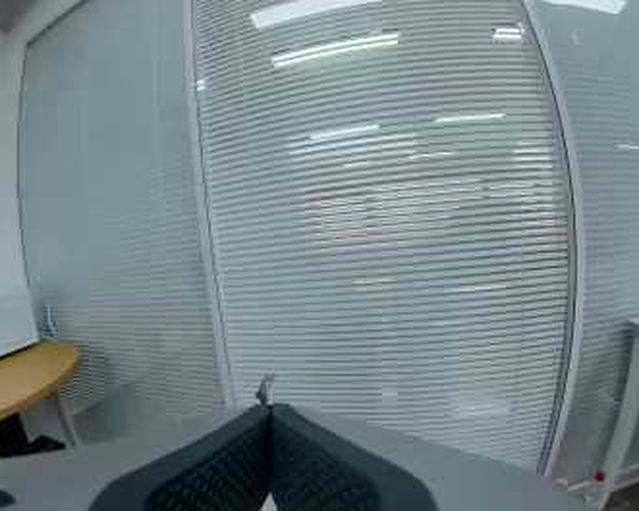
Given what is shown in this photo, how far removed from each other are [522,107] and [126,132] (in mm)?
1204

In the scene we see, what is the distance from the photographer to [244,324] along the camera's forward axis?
0.80m

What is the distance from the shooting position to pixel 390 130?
71.9cm

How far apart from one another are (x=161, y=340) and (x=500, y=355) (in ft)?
3.32

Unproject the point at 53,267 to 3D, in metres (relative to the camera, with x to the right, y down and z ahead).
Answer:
(-1.084, 0.035, 0.904)

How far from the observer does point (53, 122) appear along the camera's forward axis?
34.80 inches

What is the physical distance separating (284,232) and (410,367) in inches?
19.23

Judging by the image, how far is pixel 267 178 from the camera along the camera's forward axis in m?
0.77

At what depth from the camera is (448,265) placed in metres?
0.71

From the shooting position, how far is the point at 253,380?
0.80 metres

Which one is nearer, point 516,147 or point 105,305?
point 516,147

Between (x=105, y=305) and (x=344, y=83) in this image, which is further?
(x=105, y=305)

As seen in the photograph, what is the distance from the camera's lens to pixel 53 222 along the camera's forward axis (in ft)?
2.94

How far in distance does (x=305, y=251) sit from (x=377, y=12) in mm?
711

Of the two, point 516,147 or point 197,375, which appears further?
point 197,375

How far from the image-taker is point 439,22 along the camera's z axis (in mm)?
678

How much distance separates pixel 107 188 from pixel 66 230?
0.916 ft

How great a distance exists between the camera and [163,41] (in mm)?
803

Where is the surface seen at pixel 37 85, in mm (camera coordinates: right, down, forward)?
(-1296, -847, 898)

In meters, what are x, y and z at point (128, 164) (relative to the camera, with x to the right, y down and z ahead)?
(-0.634, -0.317, 0.837)

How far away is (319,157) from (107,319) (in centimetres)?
91.9
